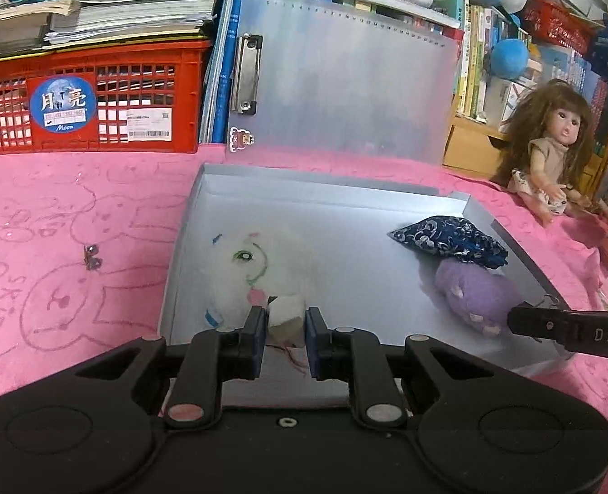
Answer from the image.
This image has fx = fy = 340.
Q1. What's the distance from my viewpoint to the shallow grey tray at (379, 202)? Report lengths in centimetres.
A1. 34.0 centimetres

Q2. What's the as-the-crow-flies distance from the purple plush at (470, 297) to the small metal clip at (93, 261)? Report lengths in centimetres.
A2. 27.1 centimetres

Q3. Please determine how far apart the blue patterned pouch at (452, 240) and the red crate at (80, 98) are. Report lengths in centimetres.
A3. 44.8 centimetres

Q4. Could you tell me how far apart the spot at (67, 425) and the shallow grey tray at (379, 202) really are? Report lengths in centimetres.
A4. 32.9 centimetres

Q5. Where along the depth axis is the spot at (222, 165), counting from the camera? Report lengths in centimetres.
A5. 30.2 centimetres

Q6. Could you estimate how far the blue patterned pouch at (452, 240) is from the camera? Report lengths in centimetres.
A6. 26.2 centimetres

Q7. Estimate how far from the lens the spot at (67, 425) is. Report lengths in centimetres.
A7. 4.7 centimetres

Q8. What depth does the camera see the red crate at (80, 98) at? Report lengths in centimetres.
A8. 32.7 centimetres

